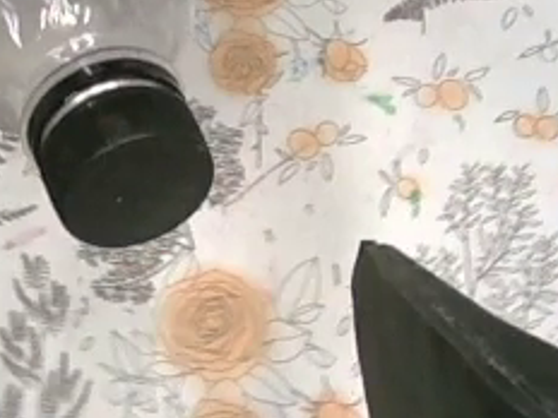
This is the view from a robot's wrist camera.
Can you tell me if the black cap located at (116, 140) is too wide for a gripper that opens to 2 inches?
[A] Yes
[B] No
[B] No
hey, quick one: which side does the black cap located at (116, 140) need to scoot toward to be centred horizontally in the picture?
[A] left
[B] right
[B] right
